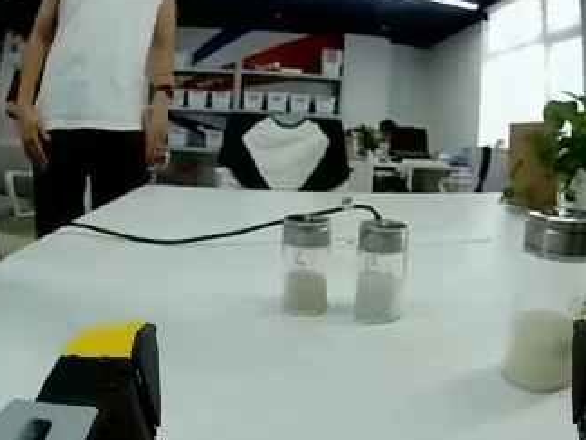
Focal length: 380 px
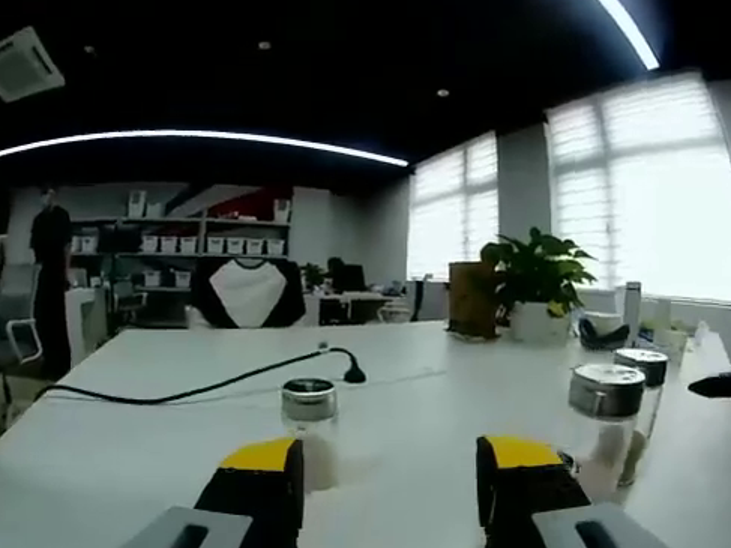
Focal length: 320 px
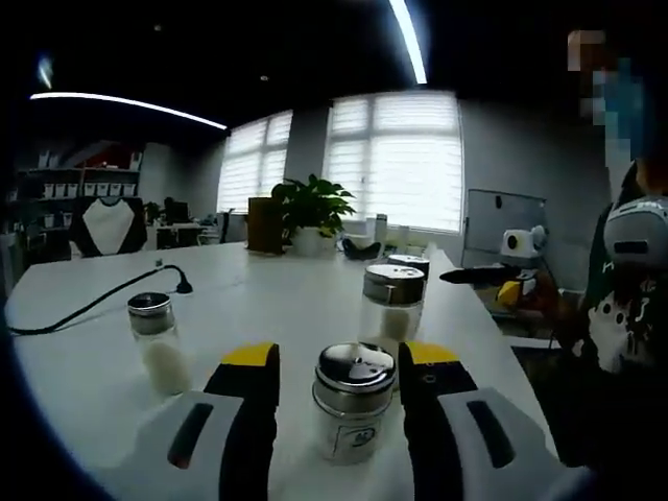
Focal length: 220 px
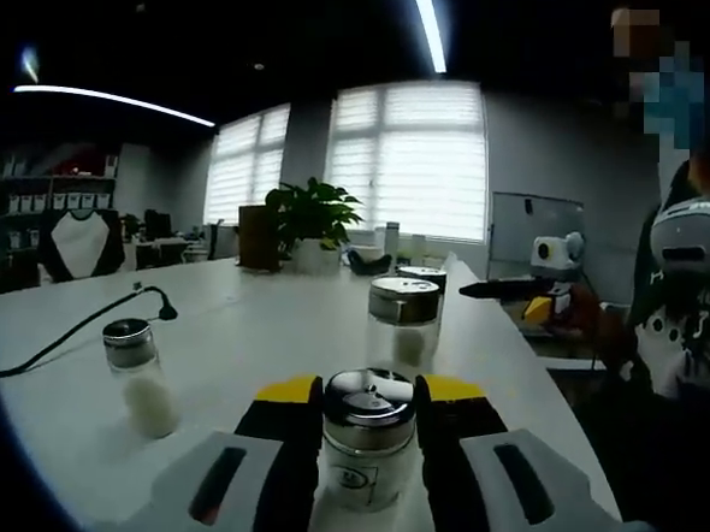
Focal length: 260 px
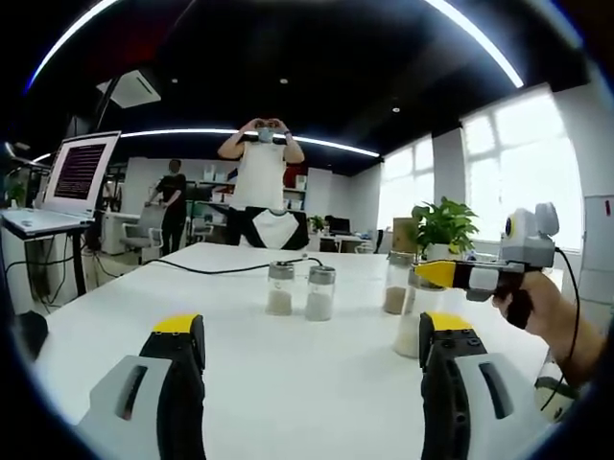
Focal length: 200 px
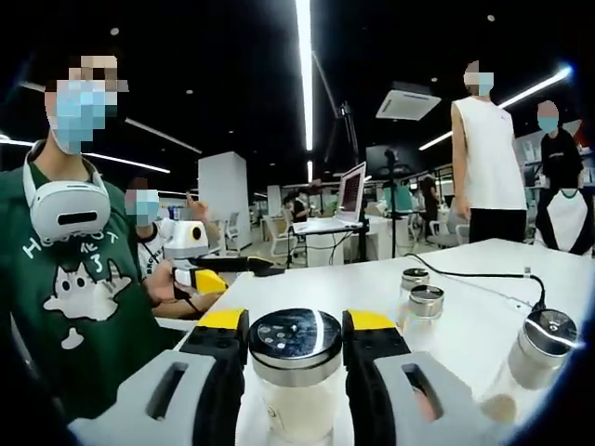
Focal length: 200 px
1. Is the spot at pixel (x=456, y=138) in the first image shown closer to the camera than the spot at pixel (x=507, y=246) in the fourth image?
Nope.
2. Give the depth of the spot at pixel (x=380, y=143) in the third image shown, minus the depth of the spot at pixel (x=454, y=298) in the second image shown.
1.419 m.
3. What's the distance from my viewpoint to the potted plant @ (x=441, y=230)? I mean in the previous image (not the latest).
About 0.803 m.
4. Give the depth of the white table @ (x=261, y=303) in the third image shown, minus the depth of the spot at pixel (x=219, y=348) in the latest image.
0.332 m.
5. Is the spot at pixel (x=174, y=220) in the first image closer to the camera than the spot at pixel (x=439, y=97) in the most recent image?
Yep.
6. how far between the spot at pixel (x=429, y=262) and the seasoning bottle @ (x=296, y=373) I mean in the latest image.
About 0.610 m.
